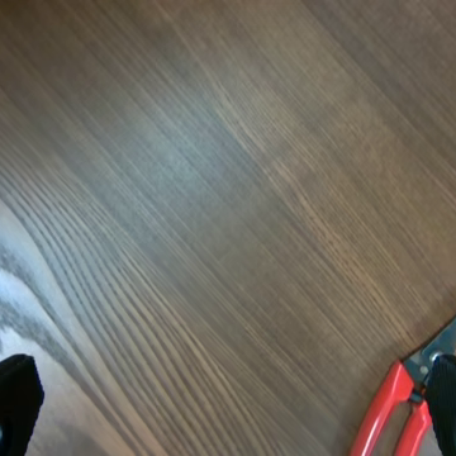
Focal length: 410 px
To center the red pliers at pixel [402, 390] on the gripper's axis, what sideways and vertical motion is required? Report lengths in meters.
right 0.123 meters; down 0.171 meters
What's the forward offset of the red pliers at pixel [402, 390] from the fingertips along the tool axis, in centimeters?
15.1 centimeters
